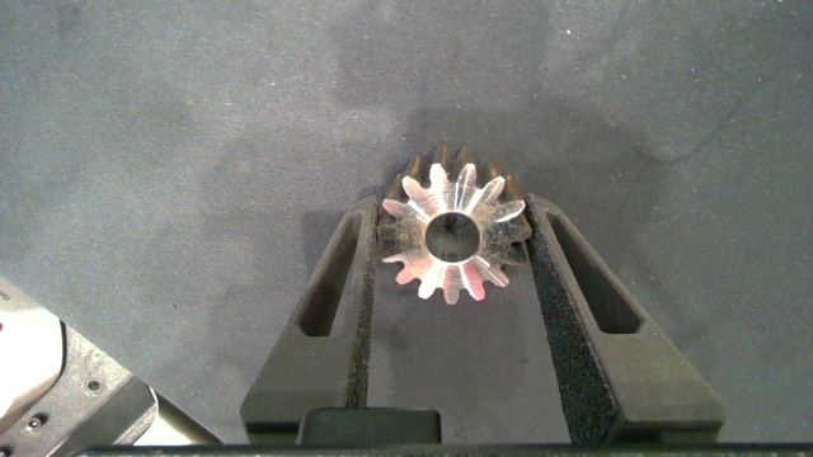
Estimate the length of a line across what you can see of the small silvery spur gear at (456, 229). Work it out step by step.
Real size ≈ 3.8 cm
Edge pixels: (393, 186), (505, 263)
Size in the image = √((505 − 393)² + (263 − 186)²) = 136 px
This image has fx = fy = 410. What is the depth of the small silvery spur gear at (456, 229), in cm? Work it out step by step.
Depth = focal length × real size / size in the image = 410 × 3.8 / 136 = 11.5 cm
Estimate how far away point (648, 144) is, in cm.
12.0
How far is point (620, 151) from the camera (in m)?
0.12
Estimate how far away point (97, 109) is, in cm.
13.3
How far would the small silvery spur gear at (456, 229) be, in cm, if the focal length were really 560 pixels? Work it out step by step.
Depth = focal length × real size / size in the image = 560 × 3.8 / 136 = 15.6 cm
